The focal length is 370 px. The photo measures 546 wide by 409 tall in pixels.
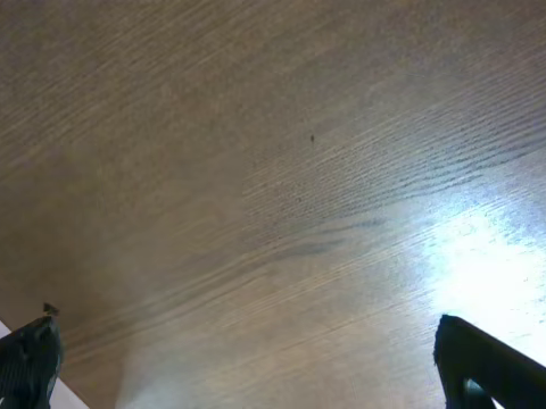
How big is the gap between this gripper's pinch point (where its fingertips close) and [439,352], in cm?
5.1

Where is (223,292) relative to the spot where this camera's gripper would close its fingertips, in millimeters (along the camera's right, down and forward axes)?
(-34, 41, 219)

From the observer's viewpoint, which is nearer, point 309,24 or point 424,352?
point 309,24

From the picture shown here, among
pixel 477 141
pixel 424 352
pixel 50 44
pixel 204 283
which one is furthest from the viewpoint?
pixel 424 352

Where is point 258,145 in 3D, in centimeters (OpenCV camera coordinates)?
(-1.1, -4.3, 27.3)

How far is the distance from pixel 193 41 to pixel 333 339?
0.268 metres

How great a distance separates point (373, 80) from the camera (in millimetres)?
262

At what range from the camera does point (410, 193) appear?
289mm

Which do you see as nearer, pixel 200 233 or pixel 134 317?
pixel 200 233

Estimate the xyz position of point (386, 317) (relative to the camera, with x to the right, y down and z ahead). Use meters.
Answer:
(0.096, 0.097, 0.325)

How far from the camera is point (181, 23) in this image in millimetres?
244

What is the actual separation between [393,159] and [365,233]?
0.061 metres

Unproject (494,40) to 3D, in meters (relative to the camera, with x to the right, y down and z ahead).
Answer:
(0.146, -0.109, 0.257)

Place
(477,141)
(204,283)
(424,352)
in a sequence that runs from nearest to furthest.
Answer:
(477,141), (204,283), (424,352)

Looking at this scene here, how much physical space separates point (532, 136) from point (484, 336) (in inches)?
9.89

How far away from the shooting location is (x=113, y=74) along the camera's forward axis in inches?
9.94

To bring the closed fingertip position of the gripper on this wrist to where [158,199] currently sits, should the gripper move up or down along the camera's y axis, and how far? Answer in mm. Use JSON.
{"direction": "up", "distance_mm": 38}

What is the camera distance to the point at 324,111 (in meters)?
0.267

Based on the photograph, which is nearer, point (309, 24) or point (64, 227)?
point (309, 24)

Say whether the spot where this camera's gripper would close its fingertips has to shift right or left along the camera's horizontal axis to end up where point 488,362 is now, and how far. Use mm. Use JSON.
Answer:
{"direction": "right", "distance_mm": 53}

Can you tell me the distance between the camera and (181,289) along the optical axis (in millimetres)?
311

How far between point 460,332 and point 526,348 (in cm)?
31.8

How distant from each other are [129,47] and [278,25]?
0.341 ft

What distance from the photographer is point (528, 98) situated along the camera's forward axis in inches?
10.61

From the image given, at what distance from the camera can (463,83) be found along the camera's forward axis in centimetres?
26.5

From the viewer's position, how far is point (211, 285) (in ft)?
1.020

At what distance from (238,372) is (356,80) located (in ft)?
0.889
